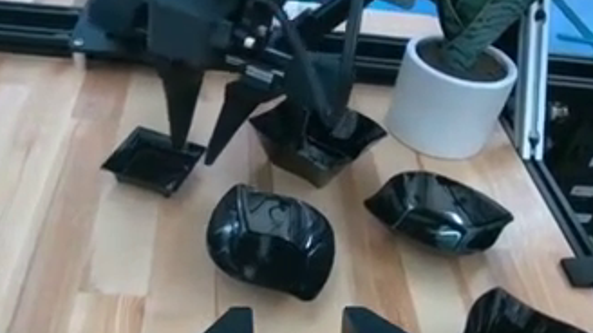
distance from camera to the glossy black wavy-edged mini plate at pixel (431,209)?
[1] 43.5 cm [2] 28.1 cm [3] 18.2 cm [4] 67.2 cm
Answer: [1]
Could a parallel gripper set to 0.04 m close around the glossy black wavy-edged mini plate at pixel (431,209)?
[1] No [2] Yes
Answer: [1]
